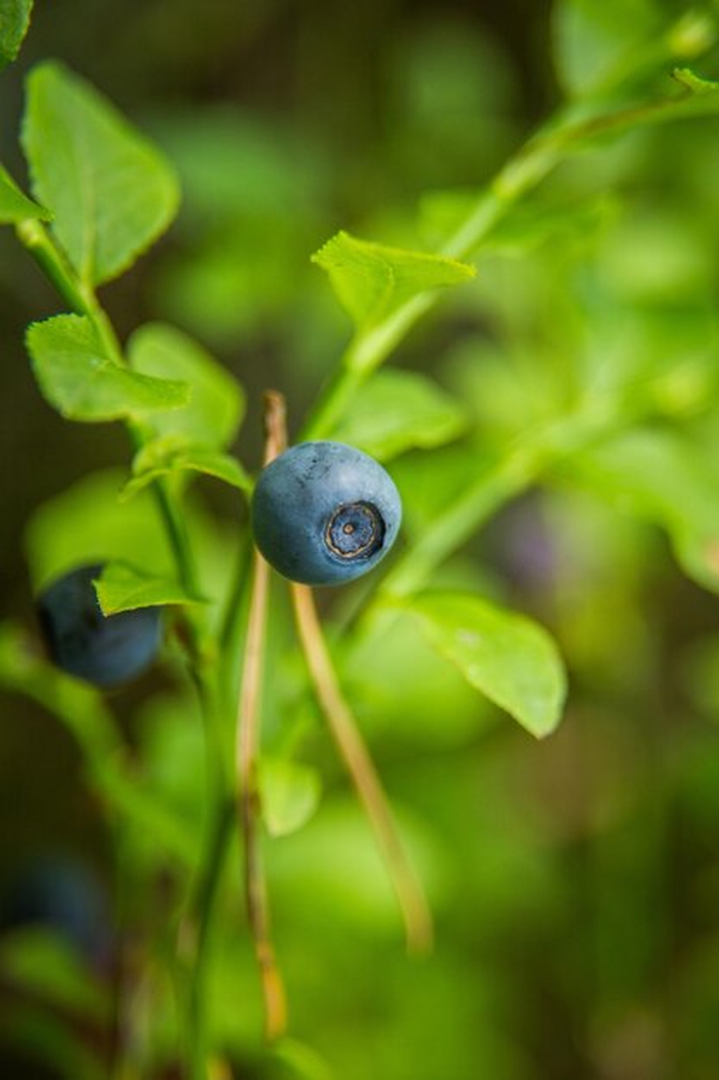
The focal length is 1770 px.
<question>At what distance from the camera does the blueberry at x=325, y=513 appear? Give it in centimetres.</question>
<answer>9 centimetres</answer>
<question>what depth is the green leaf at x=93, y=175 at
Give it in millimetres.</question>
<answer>107 millimetres</answer>
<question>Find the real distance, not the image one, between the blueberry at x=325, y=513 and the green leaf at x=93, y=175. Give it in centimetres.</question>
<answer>3 centimetres</answer>
